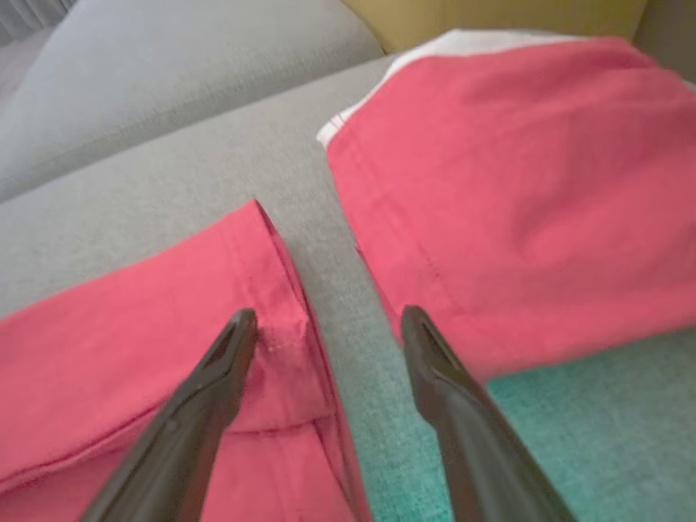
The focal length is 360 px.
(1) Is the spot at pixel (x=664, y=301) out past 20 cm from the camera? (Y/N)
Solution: N
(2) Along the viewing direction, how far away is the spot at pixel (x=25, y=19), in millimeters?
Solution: 2499 mm.
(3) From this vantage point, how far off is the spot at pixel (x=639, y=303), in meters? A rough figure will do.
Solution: 0.10 m, roughly.
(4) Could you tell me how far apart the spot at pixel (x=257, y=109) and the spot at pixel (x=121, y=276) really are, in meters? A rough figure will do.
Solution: That's roughly 0.18 m.
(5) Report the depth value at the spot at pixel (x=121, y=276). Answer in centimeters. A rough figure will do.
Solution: Looks like 14 cm.
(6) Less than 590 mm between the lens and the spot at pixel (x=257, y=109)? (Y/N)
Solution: Y
